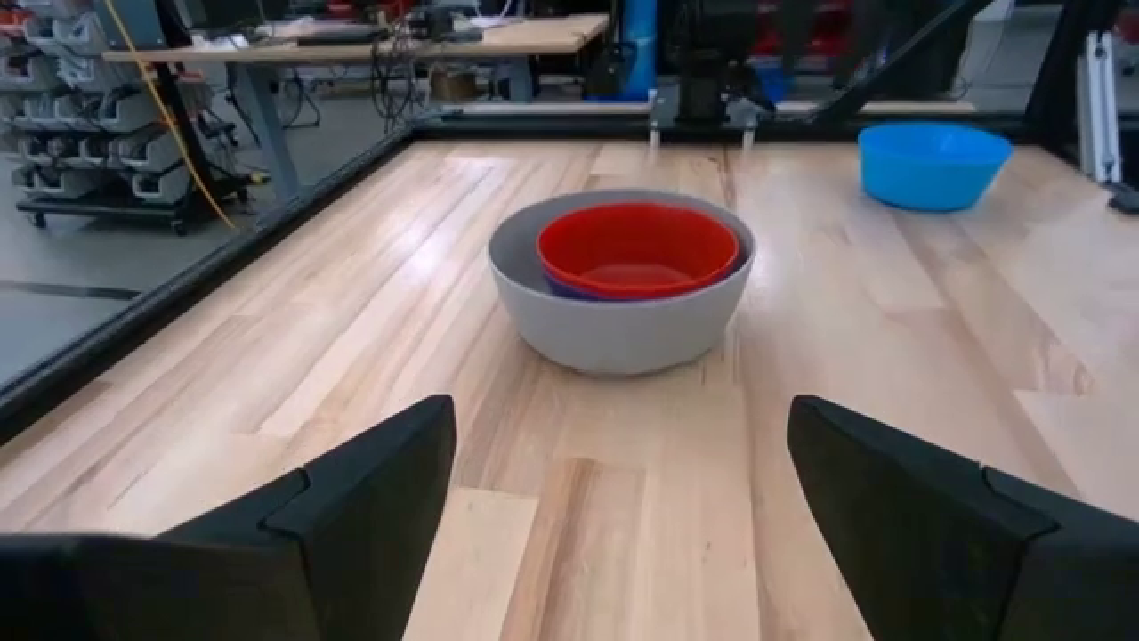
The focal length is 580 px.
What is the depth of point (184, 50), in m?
2.007
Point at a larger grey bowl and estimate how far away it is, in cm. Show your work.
Position in the image: (623, 339)
Opposite edges: (497, 282), (744, 282)
Size in pixels = 744 - 497 = 247 px
Real size ≈ 13.1 cm
Distance from the camera = focal length · real size / size in pixels = 580 · 13.1 / 247 = 30.8 cm
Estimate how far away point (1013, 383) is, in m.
0.314
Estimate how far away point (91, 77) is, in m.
2.084
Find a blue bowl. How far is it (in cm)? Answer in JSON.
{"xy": [908, 178], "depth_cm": 49.5}
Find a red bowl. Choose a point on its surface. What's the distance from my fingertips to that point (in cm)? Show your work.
Where the fingertips would meet: at (627, 426), depth ≈ 11.0 cm
Red bowl: at (630, 250), depth ≈ 38.2 cm
Ahead = object depth - fingertip depth = 38.2 - 11.0 = 27.2 cm
Right of the fingertips ≈ 2.7 cm
Down from the fingertips ≈ -6.9 cm
Distance = √(ahead² + right² + down²) = √(27.2² + 2.7² + (-6.9)²) = 28.2 cm
